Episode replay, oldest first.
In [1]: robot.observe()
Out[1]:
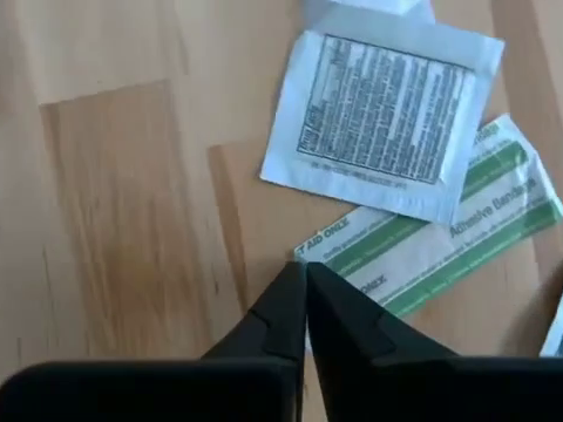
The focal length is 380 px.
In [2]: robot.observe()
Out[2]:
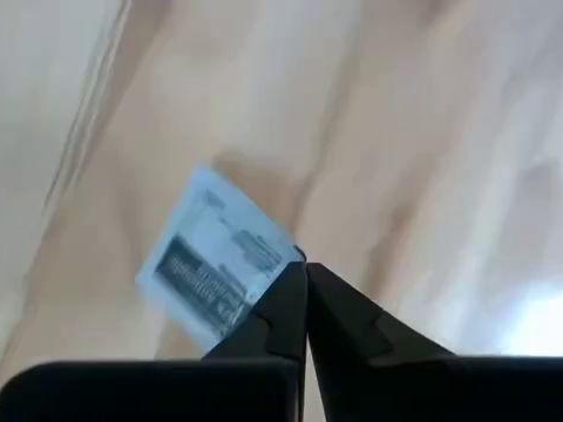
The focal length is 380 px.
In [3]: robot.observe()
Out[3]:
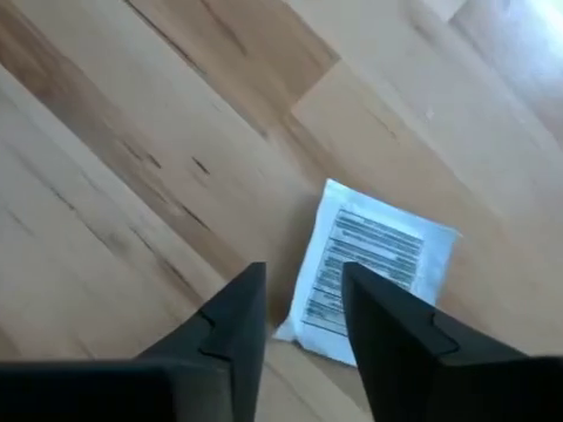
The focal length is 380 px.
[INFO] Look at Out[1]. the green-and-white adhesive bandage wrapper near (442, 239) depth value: 11 cm.
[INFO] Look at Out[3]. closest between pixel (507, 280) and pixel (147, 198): Pixel (147, 198).
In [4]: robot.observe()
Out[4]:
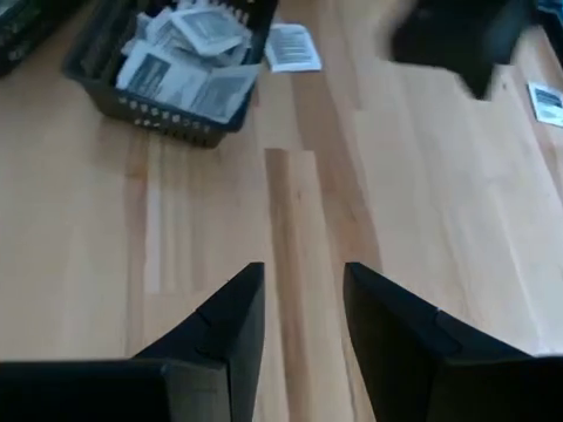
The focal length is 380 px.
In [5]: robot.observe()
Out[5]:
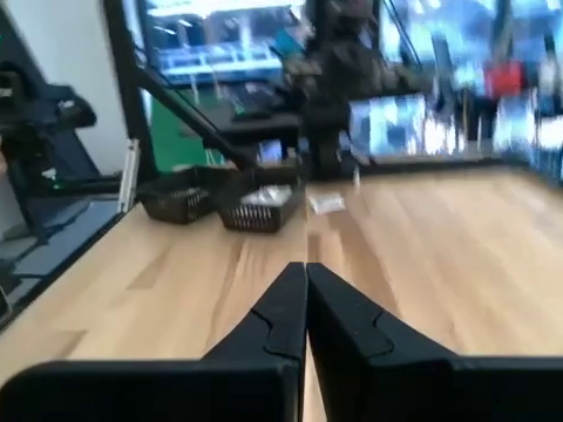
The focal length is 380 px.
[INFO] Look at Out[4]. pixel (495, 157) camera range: 38 cm.
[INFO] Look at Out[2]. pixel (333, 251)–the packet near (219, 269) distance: 5 cm.
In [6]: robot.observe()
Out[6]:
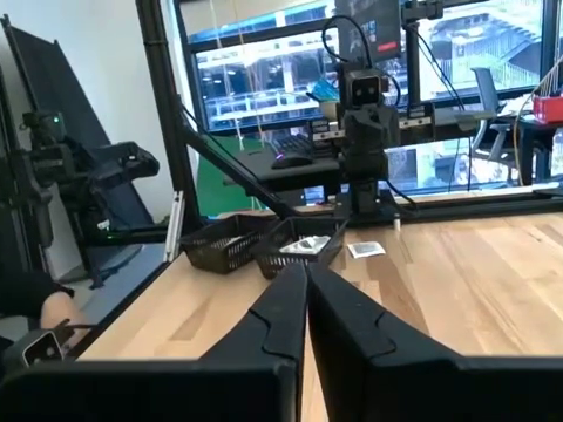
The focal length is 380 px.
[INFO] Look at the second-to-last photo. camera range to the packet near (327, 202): 65 cm.
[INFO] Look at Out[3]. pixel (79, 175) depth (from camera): 12 cm.
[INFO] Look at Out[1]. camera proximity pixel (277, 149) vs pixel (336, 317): Pixel (336, 317).
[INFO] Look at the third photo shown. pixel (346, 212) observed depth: 14 cm.
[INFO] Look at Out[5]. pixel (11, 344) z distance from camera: 36 cm.
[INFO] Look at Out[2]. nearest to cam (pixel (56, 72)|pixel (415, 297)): Pixel (56, 72).
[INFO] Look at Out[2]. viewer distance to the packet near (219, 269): 14 cm.
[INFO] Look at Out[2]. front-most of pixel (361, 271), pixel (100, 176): Pixel (100, 176).
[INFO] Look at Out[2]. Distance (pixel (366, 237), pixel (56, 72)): 13 cm.
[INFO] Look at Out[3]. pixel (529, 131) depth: 15 cm.
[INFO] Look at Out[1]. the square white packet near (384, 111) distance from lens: 10 cm.
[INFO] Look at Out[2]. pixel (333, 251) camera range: 16 cm.
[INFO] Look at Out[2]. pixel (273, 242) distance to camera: 15 cm.
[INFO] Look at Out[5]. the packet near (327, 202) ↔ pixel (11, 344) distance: 47 cm.
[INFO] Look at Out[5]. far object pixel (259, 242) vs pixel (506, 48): Pixel (506, 48).
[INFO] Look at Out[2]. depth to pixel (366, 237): 16 cm.
